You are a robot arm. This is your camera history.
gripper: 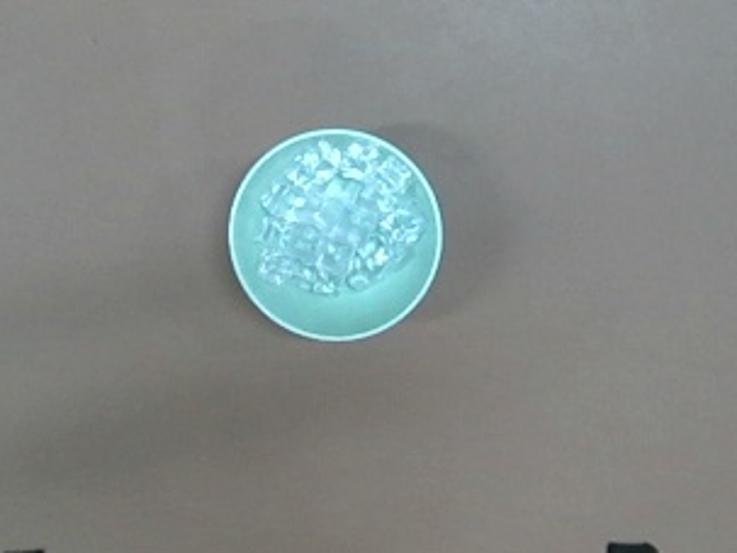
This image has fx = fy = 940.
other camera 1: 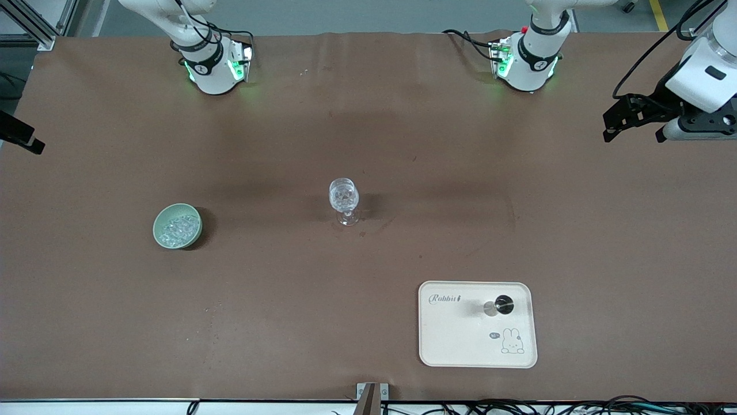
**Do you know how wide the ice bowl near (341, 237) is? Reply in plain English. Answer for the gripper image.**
In reality, the ice bowl near (341, 237) is 5.4 in wide.

